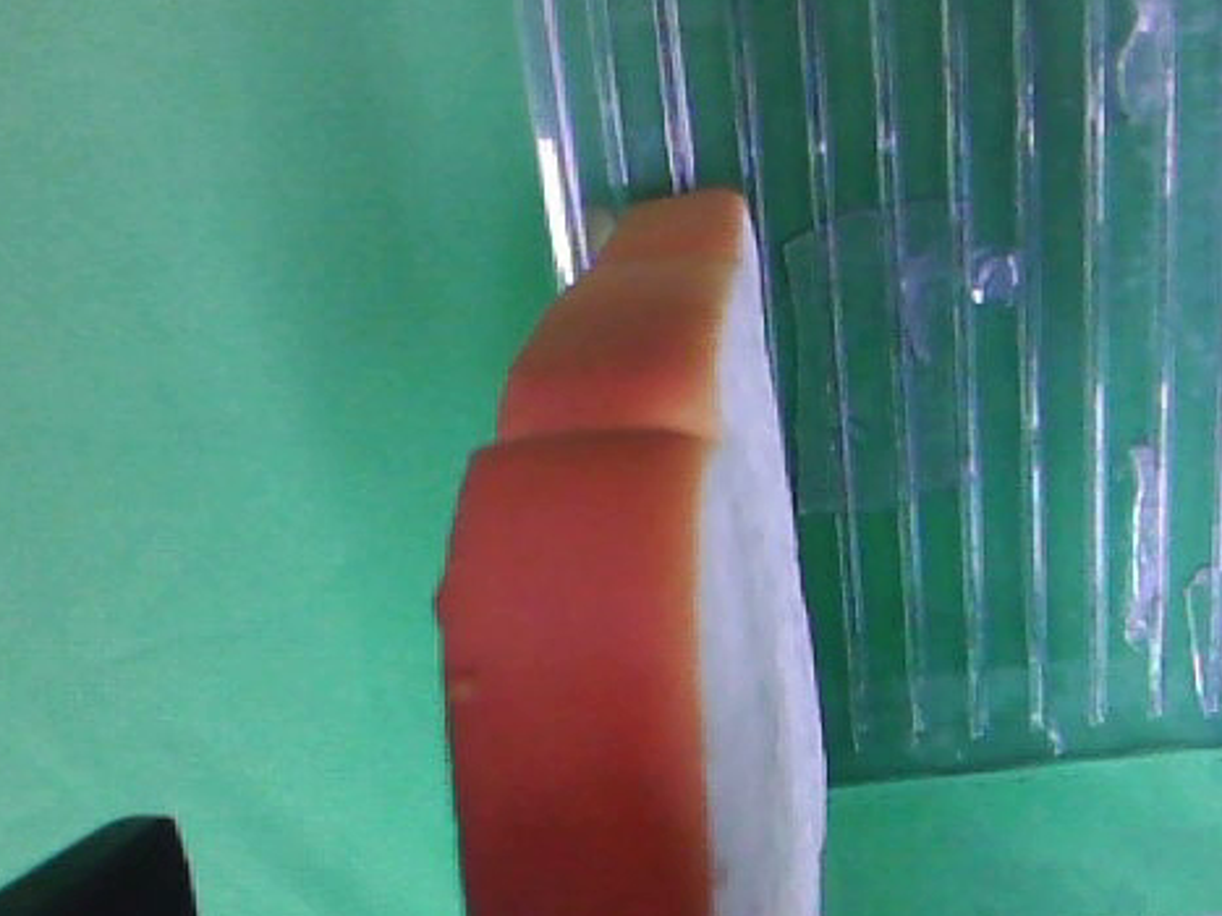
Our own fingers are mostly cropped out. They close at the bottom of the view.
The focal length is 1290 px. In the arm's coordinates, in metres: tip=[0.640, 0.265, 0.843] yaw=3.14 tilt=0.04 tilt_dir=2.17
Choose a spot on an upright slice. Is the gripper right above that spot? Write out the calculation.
Upright slice: pixel (668, 854)
Spot straight below the gripper: (716, 899)
Offset right in the picture ~ -0.005 m
Offset up in the picture ~ 0.020 m
Picture right, in the arm's axes = (cos(yaw), sin(yaw)) = (cos(3.14), sin(3.14)) = (-1.000, 0.002)
Picture up, in the arm's axes = (-sin(yaw), cos(yaw)) = (-0.002, -1.000)
Move = offset right * picture right + offset up * picture up = -0.005 * (-1.000, 0.002) + 0.020 * (-0.002, -1.000) = (0.005, -0.020) m
Goal = tip + move = (0.640, 0.265) + (0.005, -0.020) = (0.645, 0.245) m
Length of the move = sqrt(0.005**2 + (-0.020)**2) = 0.021 m
Lined up (within 0.02 m)? 0.021 >= 0.02, so no
